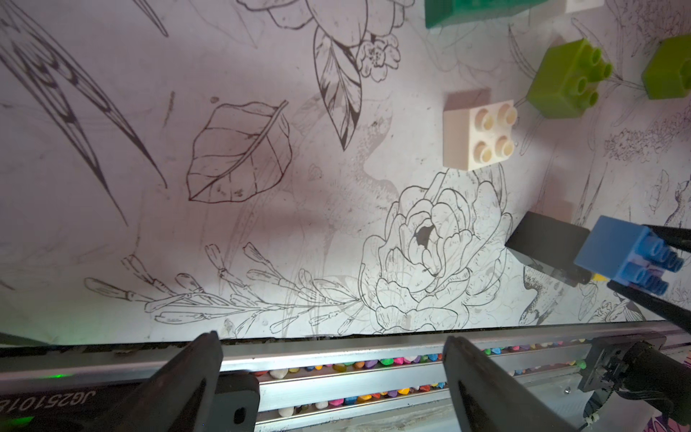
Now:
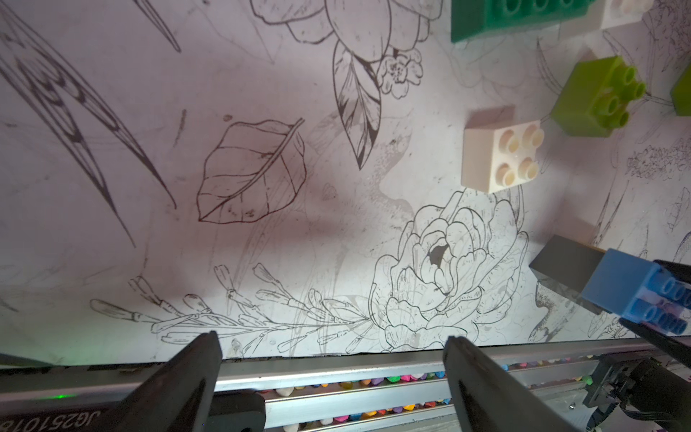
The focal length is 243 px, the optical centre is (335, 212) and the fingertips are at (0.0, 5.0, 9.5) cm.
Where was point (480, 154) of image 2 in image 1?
[458, 133]
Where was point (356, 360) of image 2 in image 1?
[348, 343]
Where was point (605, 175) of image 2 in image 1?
[584, 158]
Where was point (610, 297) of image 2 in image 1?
[601, 262]
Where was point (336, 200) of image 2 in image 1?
[322, 181]
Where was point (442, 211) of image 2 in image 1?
[426, 192]
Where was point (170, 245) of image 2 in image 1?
[161, 224]
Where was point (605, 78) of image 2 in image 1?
[573, 59]
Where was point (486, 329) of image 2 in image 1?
[477, 312]
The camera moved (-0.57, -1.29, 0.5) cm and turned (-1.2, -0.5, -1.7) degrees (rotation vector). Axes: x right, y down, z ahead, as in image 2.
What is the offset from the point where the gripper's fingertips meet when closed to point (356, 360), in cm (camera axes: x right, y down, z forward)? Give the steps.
Match in image 1: (348, 343)
Lens distortion: small
With the camera's turn undone = (348, 343) rotated by (1.2, 0.5, 1.7) degrees = (346, 337)
Parallax in y = 337 − 360 = -23 px
Pixels from centre = 337 − 212 = 125 px
Depth = (focal length × move down − pixels from centre × move ahead) / parallax = (243 × (-1.29) − 125 × 0.5) / (-23) = (-313.47 − 62.5) / (-23) = -375.97 / (-23) = 16.3 cm
Right of the camera ≈ 1.4 cm
Down from the camera ≈ 9.3 cm
Offset = (right, down, depth) − fingertips = (1.4, 9.3, 16.3) − (0.0, 5.0, 9.5) = (1.4, 4.3, 6.8) cm
Would the fingertips close on that exact spot? no
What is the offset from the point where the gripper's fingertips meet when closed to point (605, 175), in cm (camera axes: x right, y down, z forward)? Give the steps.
Match in image 1: (584, 158)
Lens distortion: small
With the camera's turn undone = (584, 158) rotated by (1.2, 0.5, 1.7) degrees = (591, 160)
Parallax in y = 160 − 175 = -15 px
Pixels from centre = 160 − 212 = -52 px
Depth = (focal length × move down − pixels from centre × move ahead) / parallax = (243 × (-1.29) − (-52) × 0.5) / (-15) = (-313.47 − (-26)) / (-15) = -287.47 / (-15) = 19.2 cm
Right of the camera ≈ 21.5 cm
Down from the camera ≈ -2.7 cm
Offset = (right, down, depth) − fingertips = (21.5, -2.7, 19.2) − (0.0, 5.0, 9.5) = (21.5, -7.7, 9.7) cm
Would the fingertips close on that exact spot? no
